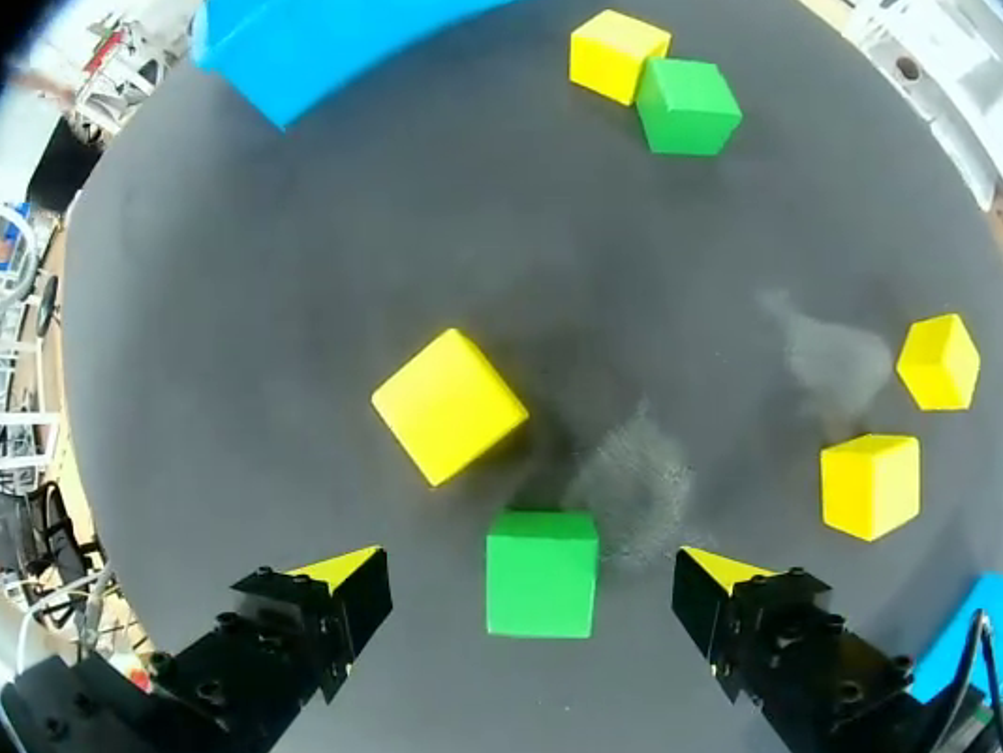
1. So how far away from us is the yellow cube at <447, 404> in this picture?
It's about 3.8 inches away.
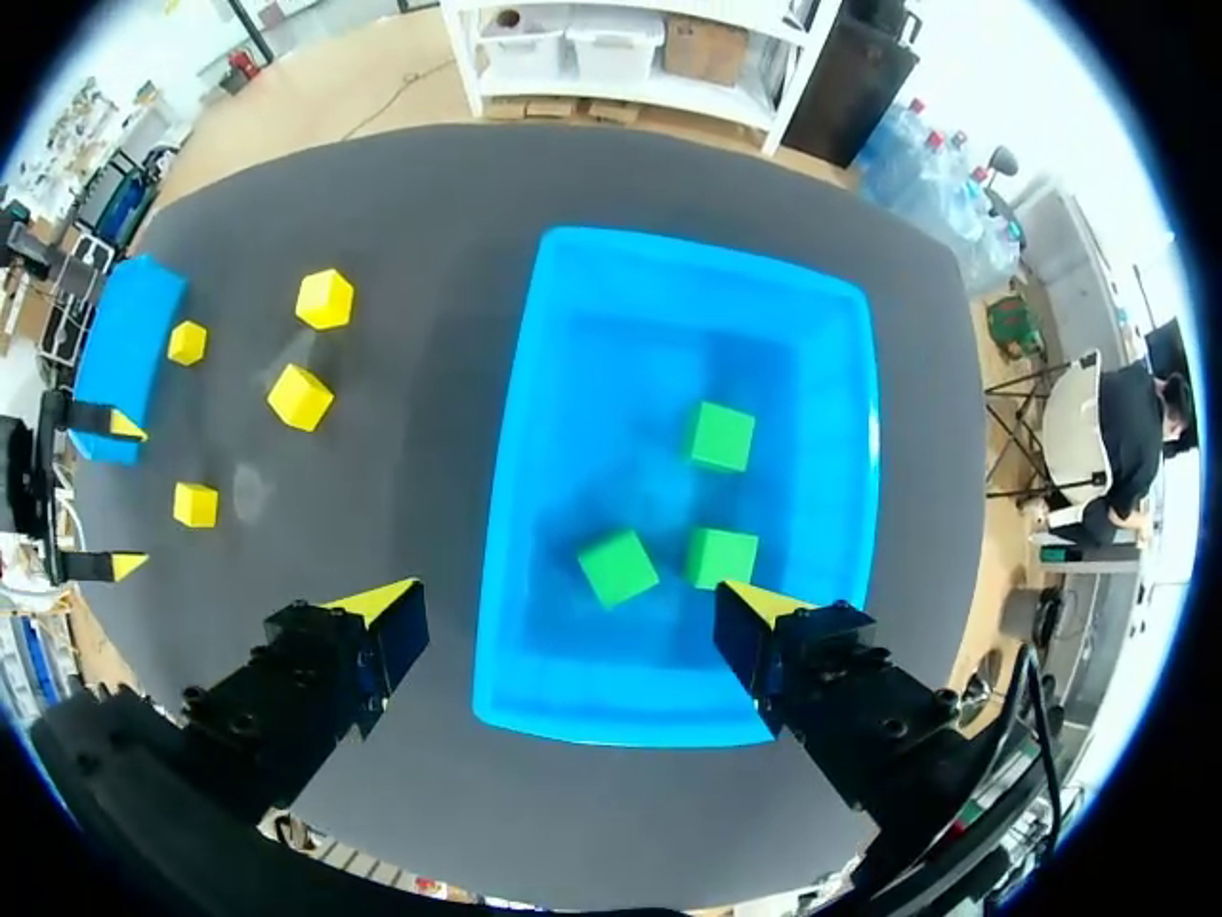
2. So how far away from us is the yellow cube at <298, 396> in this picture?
It's about 8.2 inches away.
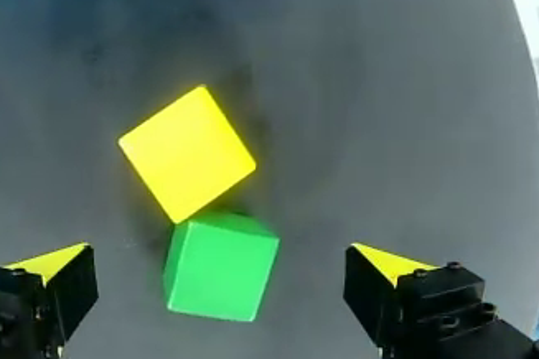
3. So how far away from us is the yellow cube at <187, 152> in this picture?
It's about 3.8 inches away.
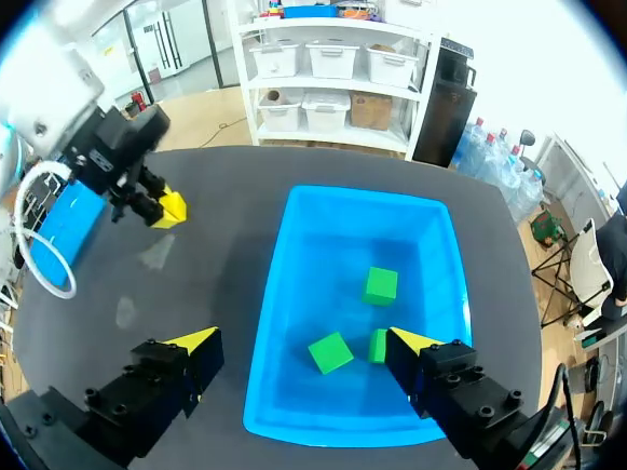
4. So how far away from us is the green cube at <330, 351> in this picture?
It's about 7.1 inches away.
